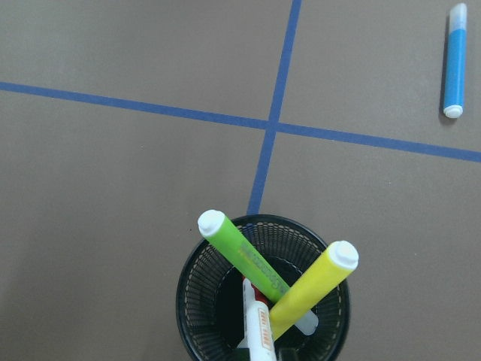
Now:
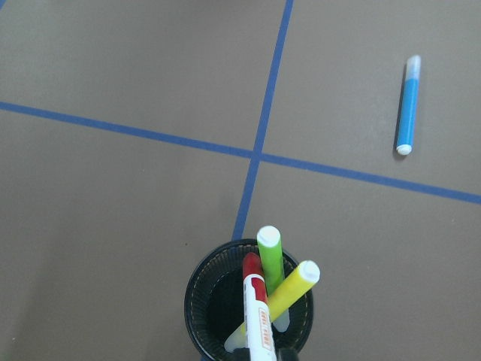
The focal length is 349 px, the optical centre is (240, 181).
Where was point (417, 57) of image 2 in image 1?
[462, 5]
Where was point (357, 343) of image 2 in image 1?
[405, 349]
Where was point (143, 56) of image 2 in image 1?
[143, 24]
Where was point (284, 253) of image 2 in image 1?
[308, 233]
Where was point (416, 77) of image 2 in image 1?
[463, 28]
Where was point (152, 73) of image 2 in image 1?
[152, 41]
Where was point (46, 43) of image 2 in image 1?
[40, 18]
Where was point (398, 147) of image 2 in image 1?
[446, 109]
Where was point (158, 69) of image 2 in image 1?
[159, 37]
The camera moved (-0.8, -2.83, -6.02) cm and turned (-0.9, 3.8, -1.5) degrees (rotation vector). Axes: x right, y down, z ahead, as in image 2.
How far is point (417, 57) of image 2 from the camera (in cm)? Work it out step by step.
Match in image 1: (462, 5)
Lens distortion: small
Corrected for the turn = (462, 5) rotated by (0.9, -3.8, 1.5) degrees = (437, 11)
Parallax in y = 11 - 57 = -46 px
Pixels from centre = 11 - 181 = -170 px
Depth = (focal length * move down - pixels from centre * move ahead) / parallax = (349 * (-2.83) - (-170) * (-6.02)) / (-46) = (-987.67 - 1023.4) / (-46) = -2011.07 / (-46) = 43.7 cm
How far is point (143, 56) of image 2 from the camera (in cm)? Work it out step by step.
Match in image 1: (143, 24)
Lens distortion: small
Corrected for the turn = (143, 24) rotated by (0.9, -3.8, 1.5) degrees = (121, 11)
Parallax in y = 11 - 56 = -45 px
Pixels from centre = 11 - 181 = -170 px
Depth = (focal length * move down - pixels from centre * move ahead) / parallax = (349 * (-2.83) - (-170) * (-6.02)) / (-45) = (-987.67 - 1023.4) / (-45) = -2011.07 / (-45) = 44.7 cm
